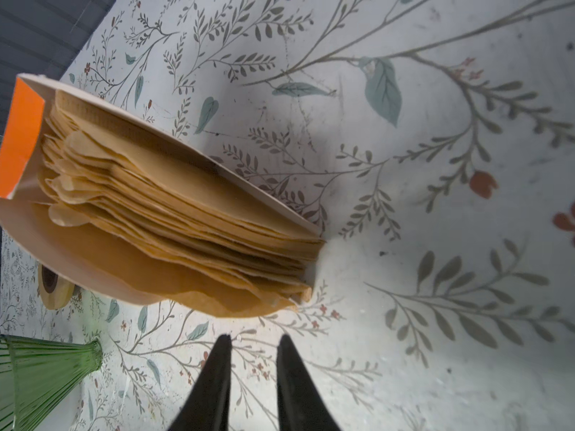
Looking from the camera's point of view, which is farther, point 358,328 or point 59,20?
point 59,20

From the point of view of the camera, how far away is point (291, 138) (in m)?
0.154

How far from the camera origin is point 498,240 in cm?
11.0

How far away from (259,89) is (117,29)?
9.97 inches

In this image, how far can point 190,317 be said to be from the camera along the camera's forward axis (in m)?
0.190

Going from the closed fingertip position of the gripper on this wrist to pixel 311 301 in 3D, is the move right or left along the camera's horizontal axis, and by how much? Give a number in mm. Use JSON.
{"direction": "right", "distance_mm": 27}

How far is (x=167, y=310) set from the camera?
0.666 ft

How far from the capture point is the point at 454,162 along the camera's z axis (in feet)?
0.383

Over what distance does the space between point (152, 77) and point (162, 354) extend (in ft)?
0.824

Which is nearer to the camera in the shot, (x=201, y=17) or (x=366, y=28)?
(x=366, y=28)

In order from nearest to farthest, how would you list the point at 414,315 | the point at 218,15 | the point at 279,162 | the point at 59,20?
the point at 414,315 → the point at 279,162 → the point at 218,15 → the point at 59,20

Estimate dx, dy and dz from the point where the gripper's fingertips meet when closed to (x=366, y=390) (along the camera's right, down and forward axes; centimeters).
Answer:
(5.3, 3.4, 3.5)

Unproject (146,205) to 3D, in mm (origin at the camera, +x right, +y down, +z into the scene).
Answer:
(-58, -4, 91)

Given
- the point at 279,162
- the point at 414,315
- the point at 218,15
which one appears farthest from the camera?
the point at 218,15

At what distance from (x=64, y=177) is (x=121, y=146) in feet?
0.085

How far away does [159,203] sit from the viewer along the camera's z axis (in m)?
0.092

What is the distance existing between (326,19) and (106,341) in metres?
0.349

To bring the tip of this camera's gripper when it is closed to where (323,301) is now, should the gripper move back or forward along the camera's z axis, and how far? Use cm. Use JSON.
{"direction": "forward", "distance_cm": 4.7}

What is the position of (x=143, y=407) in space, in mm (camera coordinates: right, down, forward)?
(-136, 169, 213)

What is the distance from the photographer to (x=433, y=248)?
4.70 inches

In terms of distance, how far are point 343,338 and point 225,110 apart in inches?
6.46

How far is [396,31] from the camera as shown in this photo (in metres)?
0.129

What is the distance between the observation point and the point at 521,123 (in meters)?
0.108

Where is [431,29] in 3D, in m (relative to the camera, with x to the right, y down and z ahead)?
(0.066, -0.082, 0.122)

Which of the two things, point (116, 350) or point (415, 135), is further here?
point (116, 350)

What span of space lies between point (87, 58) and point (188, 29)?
230 mm

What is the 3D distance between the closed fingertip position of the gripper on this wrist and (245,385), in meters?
0.091
